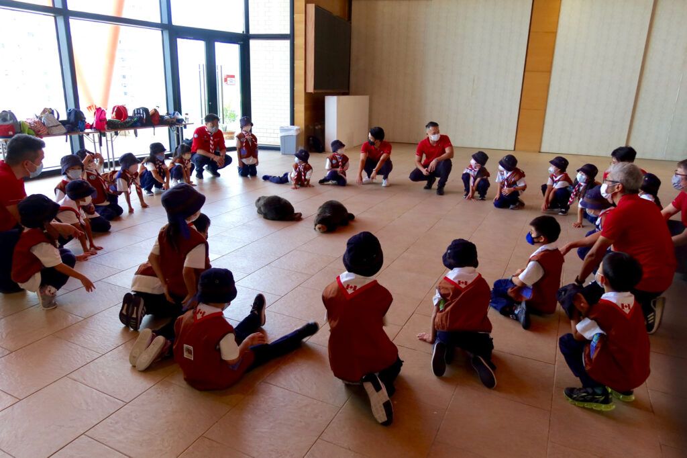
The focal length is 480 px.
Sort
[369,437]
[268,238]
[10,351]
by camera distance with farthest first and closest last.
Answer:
1. [268,238]
2. [10,351]
3. [369,437]

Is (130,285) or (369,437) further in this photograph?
(130,285)

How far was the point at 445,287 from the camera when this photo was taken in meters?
2.50

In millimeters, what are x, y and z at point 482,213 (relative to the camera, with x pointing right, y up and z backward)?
(1678, 183, -5805)

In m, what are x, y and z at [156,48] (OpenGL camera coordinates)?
(-3.43, 3.31, -8.80)

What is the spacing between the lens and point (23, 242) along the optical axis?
9.87ft

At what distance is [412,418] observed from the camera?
2.17m

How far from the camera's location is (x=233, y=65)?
10.4 meters

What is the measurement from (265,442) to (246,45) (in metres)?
9.80

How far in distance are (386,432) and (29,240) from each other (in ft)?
8.10

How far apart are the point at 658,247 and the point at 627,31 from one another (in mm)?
9576

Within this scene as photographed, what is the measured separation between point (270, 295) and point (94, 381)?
127 centimetres

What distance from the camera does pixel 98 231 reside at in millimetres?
4711

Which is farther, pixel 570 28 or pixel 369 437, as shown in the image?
pixel 570 28

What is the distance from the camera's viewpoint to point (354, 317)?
2.14m

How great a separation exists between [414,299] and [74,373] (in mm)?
2103

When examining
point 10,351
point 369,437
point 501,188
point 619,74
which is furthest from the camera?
point 619,74

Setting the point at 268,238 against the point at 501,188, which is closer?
the point at 268,238

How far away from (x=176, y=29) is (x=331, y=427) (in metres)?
8.68

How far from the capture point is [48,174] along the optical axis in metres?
7.29

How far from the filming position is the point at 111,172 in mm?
5652

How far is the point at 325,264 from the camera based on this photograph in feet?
13.1

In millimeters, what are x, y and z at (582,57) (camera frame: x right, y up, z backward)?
(5325, 3816, -10672)
